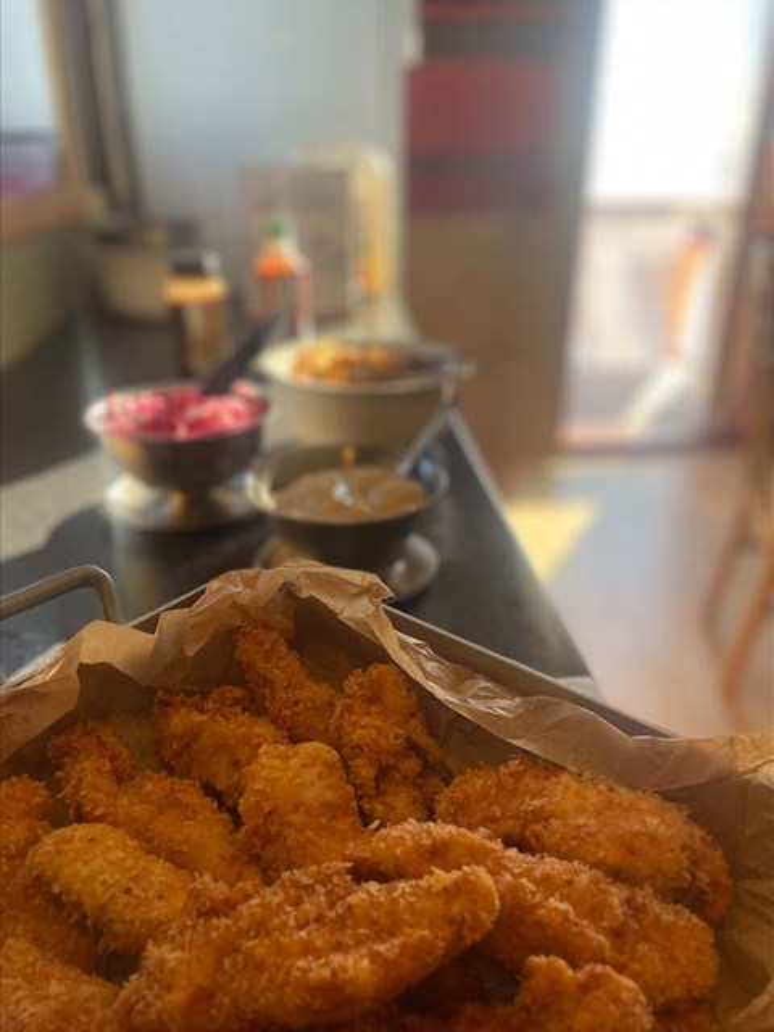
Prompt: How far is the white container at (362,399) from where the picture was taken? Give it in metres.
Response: That's 1.188 m.

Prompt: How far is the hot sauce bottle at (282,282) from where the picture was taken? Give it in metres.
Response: That's 1.497 m.

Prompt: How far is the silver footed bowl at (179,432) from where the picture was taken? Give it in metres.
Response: That's 1.117 m.

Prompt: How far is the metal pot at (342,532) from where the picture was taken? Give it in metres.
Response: That's 0.961 m.

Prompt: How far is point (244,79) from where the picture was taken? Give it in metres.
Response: That's 1.882 m.

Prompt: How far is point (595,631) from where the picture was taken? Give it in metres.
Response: That's 1.967 m.

